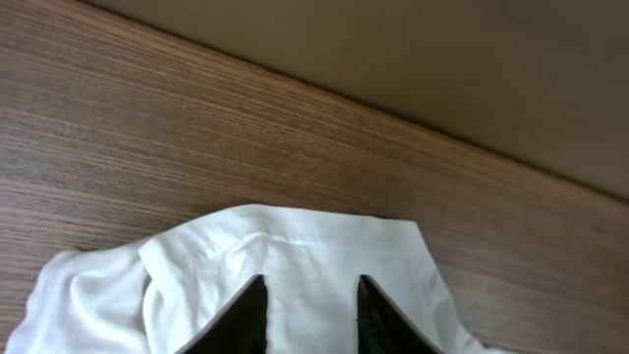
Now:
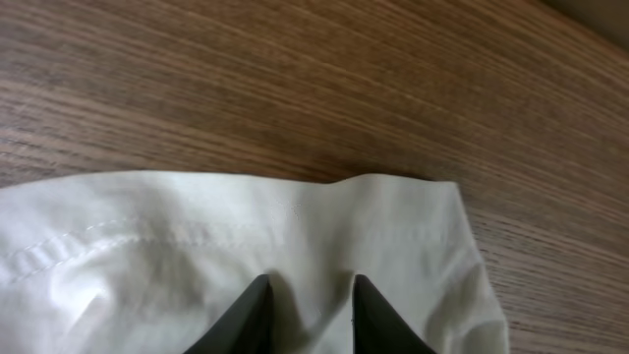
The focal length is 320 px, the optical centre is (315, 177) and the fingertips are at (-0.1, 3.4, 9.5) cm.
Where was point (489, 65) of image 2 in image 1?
[408, 173]
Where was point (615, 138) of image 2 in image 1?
[493, 207]
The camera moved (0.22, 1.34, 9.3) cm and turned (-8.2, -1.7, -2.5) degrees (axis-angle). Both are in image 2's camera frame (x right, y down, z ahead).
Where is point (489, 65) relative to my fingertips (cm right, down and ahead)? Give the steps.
In image 1: (408, 173)
Lens distortion: small
Corrected for the turn = (408, 173) rotated by (8.2, 1.7, 2.5) degrees = (421, 131)
Parallax in x = 421 - 489 = -68 px
Pixels from centre = 421 - 315 = 106 px
Depth = (focal length × move right - pixels from centre × move ahead) / parallax = (320 × 0.22 - 106 × 9.3) / (-68) = (70.4 - 985.8) / (-68) = -915.4 / (-68) = 13.5 cm
Right of the camera = (x - centre x) × depth / focal length = (489 - 315) × 13.5 / 320 = 7.3 cm
Down from the camera = (y - centre y) × depth / focal length = (65 - 177) × 13.5 / 320 = -4.7 cm
From the fingertips = (right, down, depth) - fingertips = (7.3, -4.7, 13.5) - (-0.1, 3.4, 9.5) = (7.4, -8.1, 4.0) cm
Between the fingers? no
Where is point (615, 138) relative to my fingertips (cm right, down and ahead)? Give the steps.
In image 1: (493, 207)
Lens distortion: small
Corrected for the turn = (493, 207) rotated by (8.2, 1.7, 2.5) degrees = (504, 169)
Parallax in x = 504 - 615 = -111 px
Pixels from centre = 504 - 315 = 189 px
Depth = (focal length × move right - pixels from centre × move ahead) / parallax = (320 × 0.22 - 189 × 9.3) / (-111) = (70.4 - 1757.7) / (-111) = -1687.3 / (-111) = 15.2 cm
Right of the camera ≈ 14.5 cm
Down from the camera ≈ -1.9 cm
From the fingertips = (right, down, depth) - fingertips = (14.5, -1.9, 15.2) - (-0.1, 3.4, 9.5) = (14.6, -5.3, 5.7) cm
Between the fingers? no
